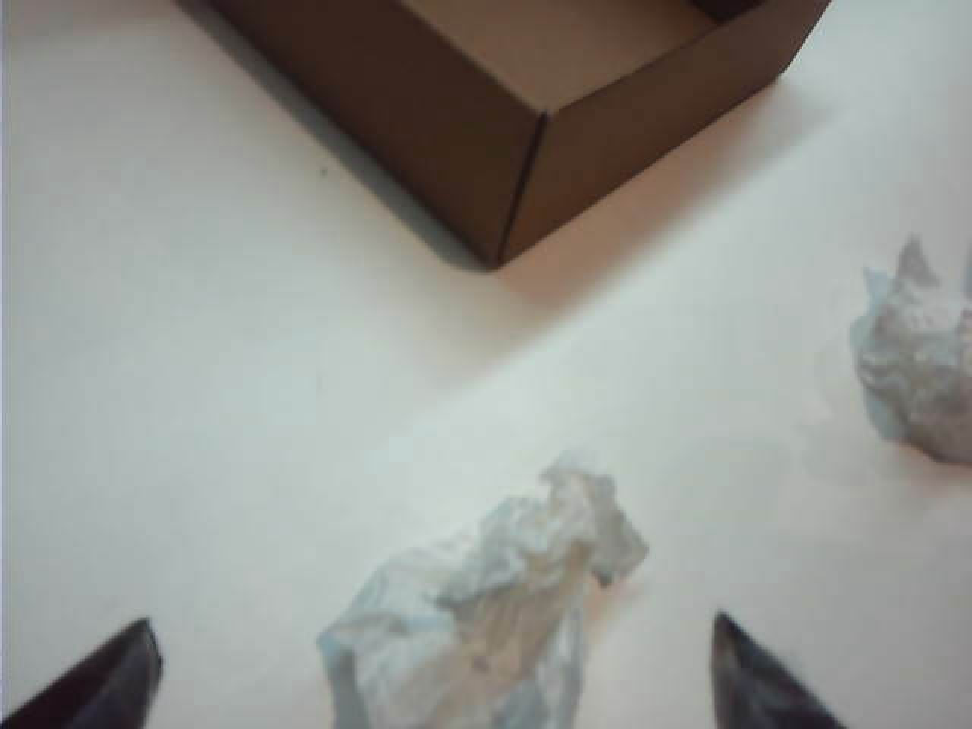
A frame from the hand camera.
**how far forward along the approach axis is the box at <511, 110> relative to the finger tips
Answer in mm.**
129

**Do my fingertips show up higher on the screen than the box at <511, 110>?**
no

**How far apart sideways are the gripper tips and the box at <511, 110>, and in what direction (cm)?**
right by 1.1

